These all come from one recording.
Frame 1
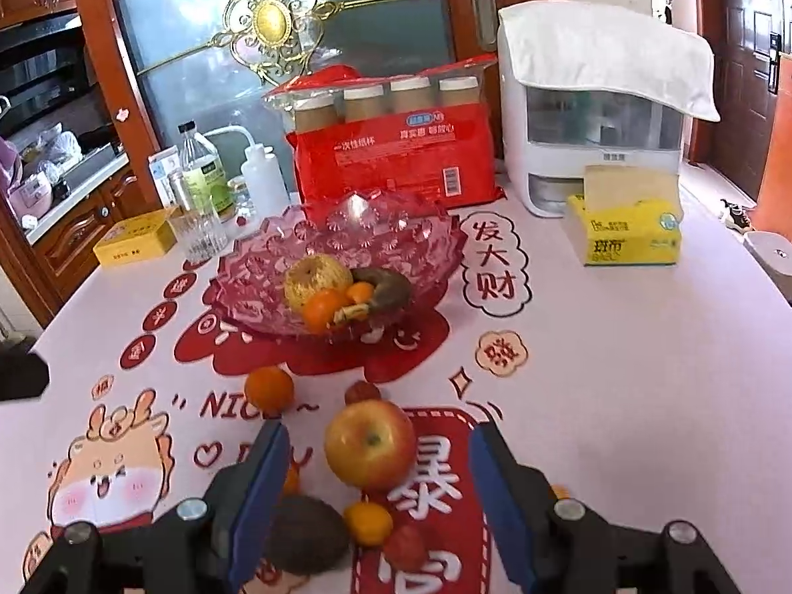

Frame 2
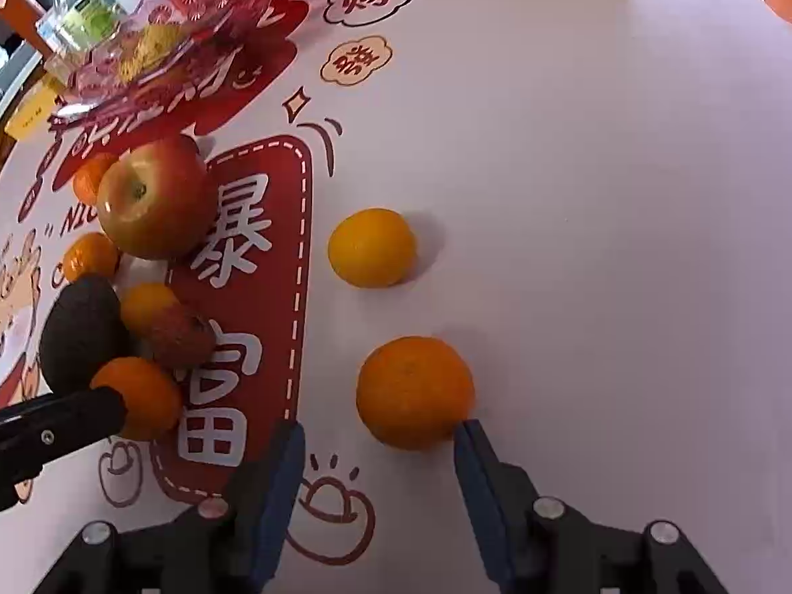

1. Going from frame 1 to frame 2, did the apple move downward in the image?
No
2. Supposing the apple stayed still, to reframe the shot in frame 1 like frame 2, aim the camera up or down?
Down
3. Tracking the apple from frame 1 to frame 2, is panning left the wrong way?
No
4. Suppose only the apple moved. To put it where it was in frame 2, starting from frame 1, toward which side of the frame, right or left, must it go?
Left
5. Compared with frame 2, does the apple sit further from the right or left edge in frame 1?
Left
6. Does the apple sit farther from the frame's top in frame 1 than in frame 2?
Yes
